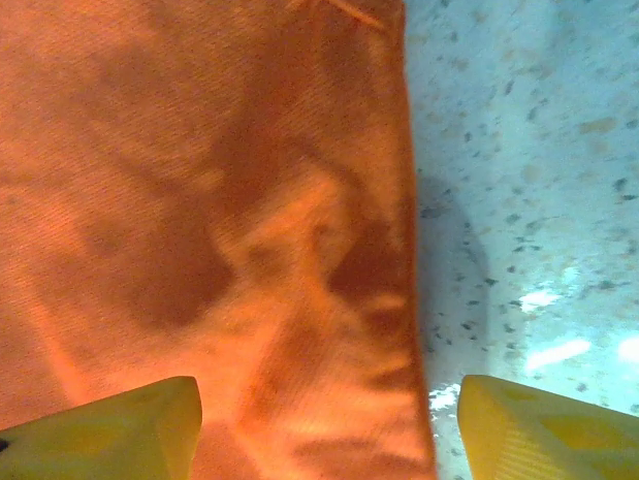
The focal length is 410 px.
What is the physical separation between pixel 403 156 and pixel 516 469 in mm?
69

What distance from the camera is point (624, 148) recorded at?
0.091 metres

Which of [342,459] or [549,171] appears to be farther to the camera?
[342,459]

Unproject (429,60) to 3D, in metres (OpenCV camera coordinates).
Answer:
(0.026, -0.043, 0.096)

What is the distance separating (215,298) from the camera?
0.115 meters

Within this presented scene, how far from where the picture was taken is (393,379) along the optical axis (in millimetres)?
108

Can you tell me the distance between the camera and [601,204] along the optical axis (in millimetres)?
95

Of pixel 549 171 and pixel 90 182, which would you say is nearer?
pixel 549 171

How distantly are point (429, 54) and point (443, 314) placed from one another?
0.065 meters

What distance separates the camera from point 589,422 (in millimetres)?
69

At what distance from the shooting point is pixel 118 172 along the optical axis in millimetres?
115

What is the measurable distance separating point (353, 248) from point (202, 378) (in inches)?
2.40

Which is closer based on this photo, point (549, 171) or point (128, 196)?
point (549, 171)

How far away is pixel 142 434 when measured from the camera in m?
0.067

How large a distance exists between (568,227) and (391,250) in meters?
0.043

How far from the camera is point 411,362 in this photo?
0.108 meters

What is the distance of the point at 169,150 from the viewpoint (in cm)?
11.1

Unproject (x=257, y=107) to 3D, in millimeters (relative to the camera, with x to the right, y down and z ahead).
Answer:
(-16, -34, 105)

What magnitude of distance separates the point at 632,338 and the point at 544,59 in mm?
71

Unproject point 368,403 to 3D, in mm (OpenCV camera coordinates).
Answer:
(13, 45, 109)

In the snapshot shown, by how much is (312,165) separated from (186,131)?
0.120ft
